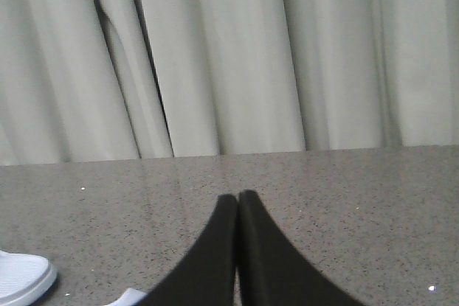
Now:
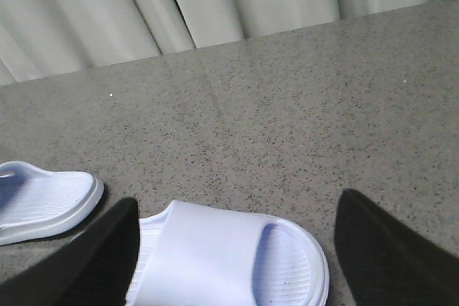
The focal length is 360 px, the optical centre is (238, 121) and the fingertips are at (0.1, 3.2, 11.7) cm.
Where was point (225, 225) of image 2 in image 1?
out of view
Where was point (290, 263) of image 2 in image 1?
out of view
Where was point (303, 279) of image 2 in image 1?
out of view
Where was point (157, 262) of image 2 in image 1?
out of view
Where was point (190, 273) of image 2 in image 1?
out of view
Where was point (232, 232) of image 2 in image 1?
out of view
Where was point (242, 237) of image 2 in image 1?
out of view
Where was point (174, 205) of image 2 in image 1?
[129, 291]
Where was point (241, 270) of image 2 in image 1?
out of view
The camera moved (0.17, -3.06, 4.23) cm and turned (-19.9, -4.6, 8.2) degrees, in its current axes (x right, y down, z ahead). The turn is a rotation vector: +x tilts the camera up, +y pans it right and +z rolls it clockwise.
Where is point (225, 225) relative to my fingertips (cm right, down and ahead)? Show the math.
In image 1: out of view, so can't triangulate
Estimated depth: about 28.1 cm
Right of the camera = (x - centre x) * depth / focal length = (225 - 238) * 28.1 / 360 = -1.0 cm
Down from the camera = (y - centre y) * depth / focal length = (225 - 121) * 28.1 / 360 = 8.1 cm
Offset = (right, down, depth) - fingertips = (-1.0, 8.1, 28.1) - (0.1, 3.2, 11.7) = (-1.1, 4.9, 16.4) cm
If I closed now, would that point be between the fingertips? no
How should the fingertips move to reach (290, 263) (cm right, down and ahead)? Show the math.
In image 1: out of view, so can't triangulate
Estimated depth: about 27.0 cm
Right of the camera = (x - centre x) * depth / focal length = (290 - 238) * 27.0 / 360 = 3.9 cm
Down from the camera = (y - centre y) * depth / focal length = (263 - 121) * 27.0 / 360 = 10.7 cm
Offset = (right, down, depth) - fingertips = (3.9, 10.7, 27.0) - (0.1, 3.2, 11.7) = (3.8, 7.5, 15.3) cm
If I closed now, would that point be between the fingertips? no
